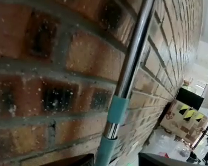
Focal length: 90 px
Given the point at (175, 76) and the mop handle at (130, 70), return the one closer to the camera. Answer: the mop handle at (130, 70)
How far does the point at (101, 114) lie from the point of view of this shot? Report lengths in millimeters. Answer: approximately 173 millimeters
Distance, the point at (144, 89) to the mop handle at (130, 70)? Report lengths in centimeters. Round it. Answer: approximately 18 centimeters
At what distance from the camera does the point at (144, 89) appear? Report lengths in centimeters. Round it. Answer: approximately 28 centimeters
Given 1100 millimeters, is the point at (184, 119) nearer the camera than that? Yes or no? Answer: yes
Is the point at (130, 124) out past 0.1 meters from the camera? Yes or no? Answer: yes
